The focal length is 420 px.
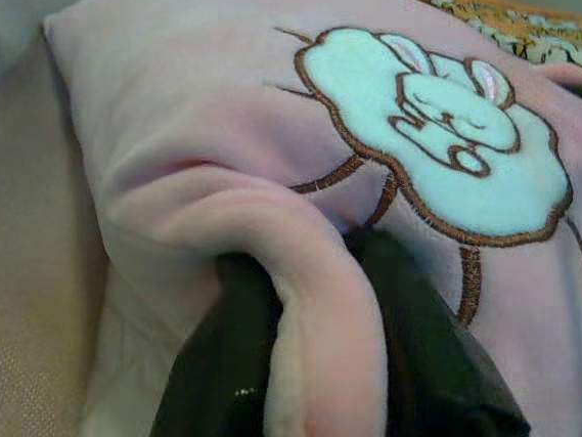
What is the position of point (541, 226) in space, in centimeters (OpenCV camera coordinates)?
(6.4, 0.2, 10.6)

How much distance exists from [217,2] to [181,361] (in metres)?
0.13

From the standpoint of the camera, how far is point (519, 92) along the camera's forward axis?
148mm

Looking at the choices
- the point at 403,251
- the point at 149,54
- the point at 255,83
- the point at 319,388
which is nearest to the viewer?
the point at 319,388

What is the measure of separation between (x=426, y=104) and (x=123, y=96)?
9.4cm

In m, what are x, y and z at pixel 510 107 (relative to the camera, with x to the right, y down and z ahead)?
(0.073, -0.037, 0.139)

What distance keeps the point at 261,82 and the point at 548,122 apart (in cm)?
10.2

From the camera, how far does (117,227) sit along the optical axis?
0.10 metres

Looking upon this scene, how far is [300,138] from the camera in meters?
0.10

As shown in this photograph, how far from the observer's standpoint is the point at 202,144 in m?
0.10

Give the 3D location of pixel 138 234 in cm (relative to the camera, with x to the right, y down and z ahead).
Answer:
(-3.5, 0.4, 9.6)

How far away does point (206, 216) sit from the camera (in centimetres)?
8.1

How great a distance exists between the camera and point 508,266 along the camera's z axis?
0.314 ft

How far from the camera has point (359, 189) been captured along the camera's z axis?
0.09 metres

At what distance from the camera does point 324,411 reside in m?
0.05

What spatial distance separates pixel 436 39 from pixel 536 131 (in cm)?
5.0

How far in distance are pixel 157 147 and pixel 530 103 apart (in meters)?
0.13

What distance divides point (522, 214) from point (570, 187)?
0.102 ft

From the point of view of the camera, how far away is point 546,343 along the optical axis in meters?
0.10

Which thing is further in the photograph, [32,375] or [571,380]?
[32,375]

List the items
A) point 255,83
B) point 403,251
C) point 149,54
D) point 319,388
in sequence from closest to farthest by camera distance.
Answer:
point 319,388
point 403,251
point 255,83
point 149,54

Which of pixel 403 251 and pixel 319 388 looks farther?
pixel 403 251
